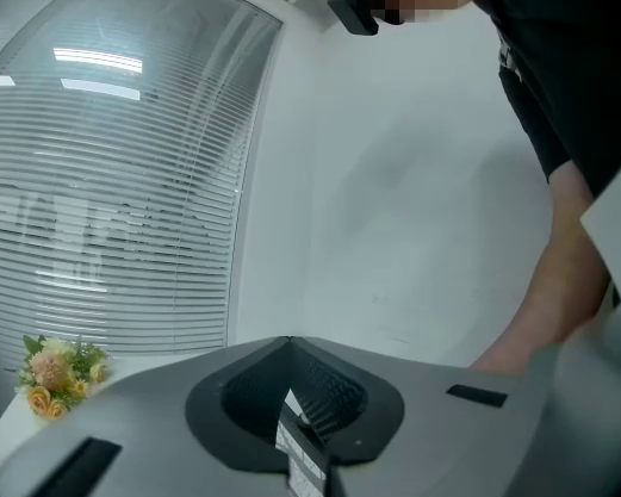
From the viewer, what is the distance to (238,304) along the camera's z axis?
1.786 feet

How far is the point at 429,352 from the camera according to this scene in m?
0.386

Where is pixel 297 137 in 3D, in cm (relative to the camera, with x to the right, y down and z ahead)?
(-5.1, -48.9, 71.5)

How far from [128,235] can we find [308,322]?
68.9 centimetres

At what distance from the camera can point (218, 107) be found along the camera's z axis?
486 mm

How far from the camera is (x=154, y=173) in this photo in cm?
37.6

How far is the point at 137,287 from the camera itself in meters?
0.352

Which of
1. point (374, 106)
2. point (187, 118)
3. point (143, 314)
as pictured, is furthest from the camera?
point (374, 106)

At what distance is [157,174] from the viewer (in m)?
0.383

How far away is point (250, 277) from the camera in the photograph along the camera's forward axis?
57.6 centimetres

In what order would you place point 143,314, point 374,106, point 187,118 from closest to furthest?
point 143,314, point 187,118, point 374,106

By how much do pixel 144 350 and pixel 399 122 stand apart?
1047mm

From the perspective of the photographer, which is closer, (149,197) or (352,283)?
(149,197)

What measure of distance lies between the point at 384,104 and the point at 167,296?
3.121 feet

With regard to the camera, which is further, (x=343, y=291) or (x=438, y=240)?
(x=343, y=291)

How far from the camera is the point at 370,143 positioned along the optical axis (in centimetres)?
57.8

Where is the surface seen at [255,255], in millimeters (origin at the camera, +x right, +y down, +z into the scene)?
(-185, 25, 590)

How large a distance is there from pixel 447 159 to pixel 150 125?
84.5cm

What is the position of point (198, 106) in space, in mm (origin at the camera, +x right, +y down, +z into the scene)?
(-364, -479, 439)

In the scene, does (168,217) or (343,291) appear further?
(343,291)

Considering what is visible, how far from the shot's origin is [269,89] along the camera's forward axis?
612mm

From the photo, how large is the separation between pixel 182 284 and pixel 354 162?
0.703 m

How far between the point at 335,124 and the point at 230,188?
1.781 ft
